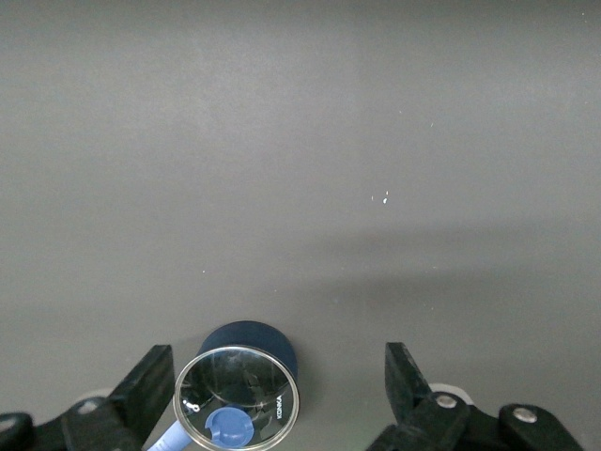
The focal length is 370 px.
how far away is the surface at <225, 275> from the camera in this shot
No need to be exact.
About 0.54m from the camera.
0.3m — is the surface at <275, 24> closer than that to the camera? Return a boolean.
false
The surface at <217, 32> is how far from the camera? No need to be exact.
Looks like 0.47m.
